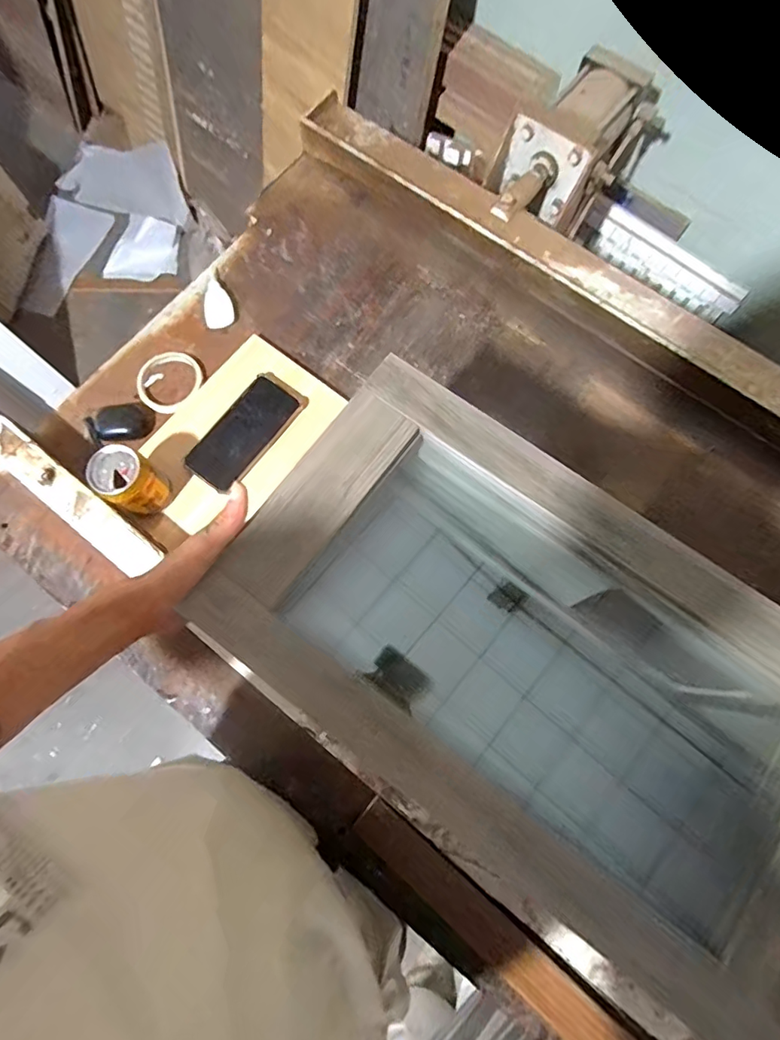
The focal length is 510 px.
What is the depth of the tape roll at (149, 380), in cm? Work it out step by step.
Endpoints: (142, 403), (194, 357)
Physical size ≈ 9.6 cm
Size in pixels = sqrt((194 - 142)^2 + (403 - 357)^2) = 69 px
Depth = focal length * physical size / size in pixels = 510 * 9.6 / 69 = 71.0 cm
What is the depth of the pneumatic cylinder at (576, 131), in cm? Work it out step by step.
Endpoints: (624, 59), (506, 220)
Physical size ≈ 31.9 cm
Size in pixels = sqrt((624 - 506)^2 + (220 - 59)^2) = 200 px
Depth = focal length * physical size / size in pixels = 510 * 31.9 / 200 = 81.3 cm
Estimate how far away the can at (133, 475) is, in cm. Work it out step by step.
Endpoints: (95, 451), (157, 514)
Physical size ≈ 10.7 cm
Size in pixels = sqrt((157 - 95)^2 + (514 - 451)^2) = 88 px
Depth = focal length * physical size / size in pixels = 510 * 10.7 / 88 = 62.0 cm
